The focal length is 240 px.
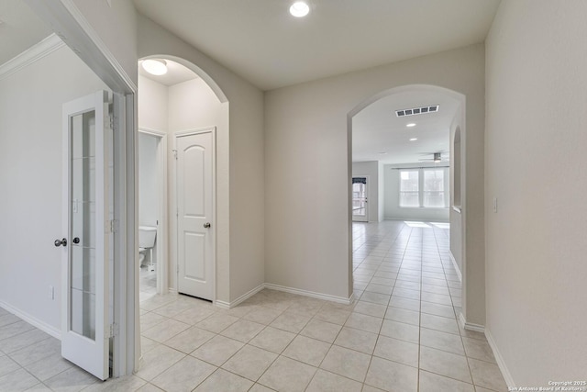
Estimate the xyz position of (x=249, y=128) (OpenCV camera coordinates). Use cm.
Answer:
(-59, -90, 323)

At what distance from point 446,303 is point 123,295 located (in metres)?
3.44

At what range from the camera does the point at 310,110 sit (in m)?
3.18

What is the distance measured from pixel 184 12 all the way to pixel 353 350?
316 centimetres

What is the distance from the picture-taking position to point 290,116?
3320 millimetres

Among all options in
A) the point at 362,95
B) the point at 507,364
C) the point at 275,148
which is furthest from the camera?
the point at 275,148

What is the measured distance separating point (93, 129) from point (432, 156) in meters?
10.5

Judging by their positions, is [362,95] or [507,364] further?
[362,95]

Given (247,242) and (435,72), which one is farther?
(247,242)

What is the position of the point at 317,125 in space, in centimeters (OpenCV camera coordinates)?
(32, -92, 314)

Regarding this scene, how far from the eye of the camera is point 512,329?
5.39 feet

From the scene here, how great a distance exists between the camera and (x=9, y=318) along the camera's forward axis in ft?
8.68

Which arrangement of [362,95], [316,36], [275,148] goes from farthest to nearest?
[275,148], [362,95], [316,36]

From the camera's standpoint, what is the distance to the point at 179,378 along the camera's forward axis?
1.78 meters

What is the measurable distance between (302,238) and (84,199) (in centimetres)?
230

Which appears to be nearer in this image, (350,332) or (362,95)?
(350,332)

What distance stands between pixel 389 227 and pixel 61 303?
31.3 ft

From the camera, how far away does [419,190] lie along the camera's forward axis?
11.5 m

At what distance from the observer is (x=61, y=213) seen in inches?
85.1

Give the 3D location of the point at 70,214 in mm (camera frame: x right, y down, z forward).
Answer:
(-1867, 153, 2020)

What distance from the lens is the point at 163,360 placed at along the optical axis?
198 centimetres

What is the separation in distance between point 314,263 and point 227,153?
69.8 inches

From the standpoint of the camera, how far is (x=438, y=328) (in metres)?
2.45
